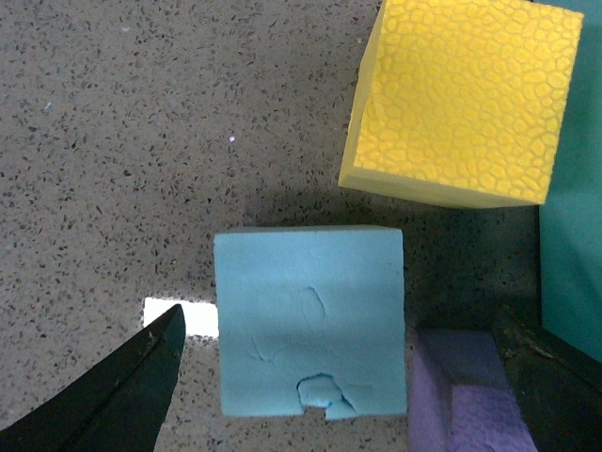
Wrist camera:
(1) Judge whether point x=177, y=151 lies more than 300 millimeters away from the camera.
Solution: no
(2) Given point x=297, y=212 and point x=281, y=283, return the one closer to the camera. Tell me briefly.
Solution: Looks like point x=281, y=283.
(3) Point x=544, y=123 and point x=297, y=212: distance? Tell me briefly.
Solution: Around 97 millimeters.
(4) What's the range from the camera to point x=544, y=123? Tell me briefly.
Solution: Approximately 102 millimeters.
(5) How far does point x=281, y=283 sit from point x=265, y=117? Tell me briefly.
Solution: Just about 86 millimeters.
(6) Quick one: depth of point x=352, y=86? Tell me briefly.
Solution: Looks like 165 millimeters.
